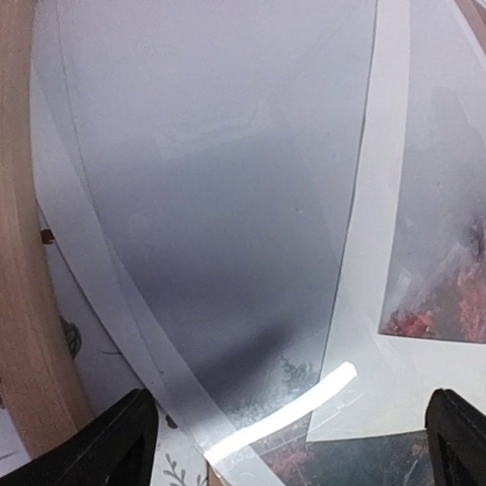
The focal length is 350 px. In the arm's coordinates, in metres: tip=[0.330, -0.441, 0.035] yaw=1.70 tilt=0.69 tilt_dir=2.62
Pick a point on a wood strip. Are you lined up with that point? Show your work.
Wood strip: at (41, 387)
Spot straight below the gripper: (253, 382)
Offset right in the picture ≈ -0.073 m
Offset up in the picture ≈ 0.008 m
Picture right, in the arm's axes = (cos(yaw), sin(yaw)) = (cos(1.70), sin(1.70)) = (-0.129, 0.992)
Picture up, in the arm's axes = (-sin(yaw), cos(yaw)) = (-0.992, -0.129)
Move = offset right × picture right + offset up × picture up = -0.073 × (-0.129, 0.992) + 0.008 × (-0.992, -0.129) = (0.001, -0.073) m
New position = tip + move = (0.330, -0.441) + (0.001, -0.073) = (0.331, -0.514) m
Distance to move = √(0.001² + (-0.073)²) = 0.073 m
Lined up (within 0.02 m)? 0.073 ≥ 0.02, so no
